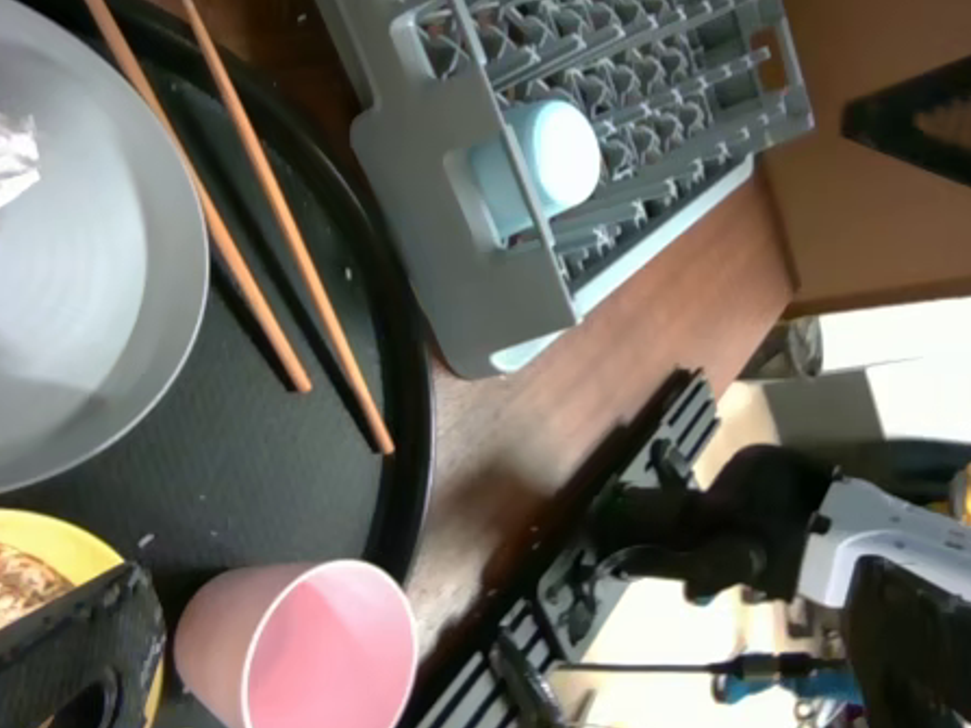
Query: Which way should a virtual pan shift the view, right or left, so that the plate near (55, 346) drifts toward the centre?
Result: left
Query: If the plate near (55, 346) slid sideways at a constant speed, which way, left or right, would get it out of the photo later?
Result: right
